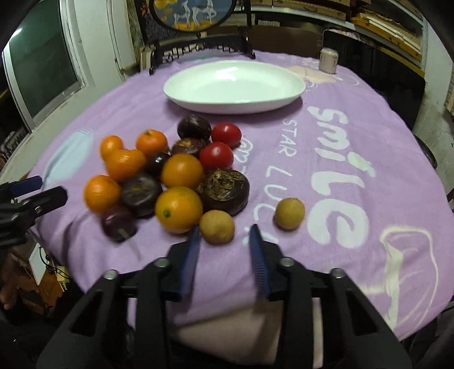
For the small yellow fruit, the width is 1.0 inches.
Seen from the camera, the small yellow fruit lies at a depth of 4.5 inches.
The range from the camera to the bare white oval plate is 12.4 inches.
